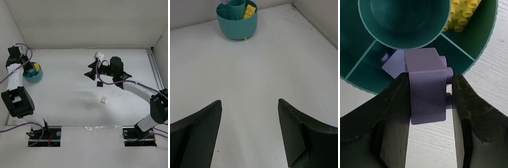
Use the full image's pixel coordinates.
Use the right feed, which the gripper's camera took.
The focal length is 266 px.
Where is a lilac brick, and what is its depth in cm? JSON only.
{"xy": [426, 63], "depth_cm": 15.0}
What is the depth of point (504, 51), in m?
0.323
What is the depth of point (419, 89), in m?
0.144
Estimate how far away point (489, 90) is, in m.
0.329
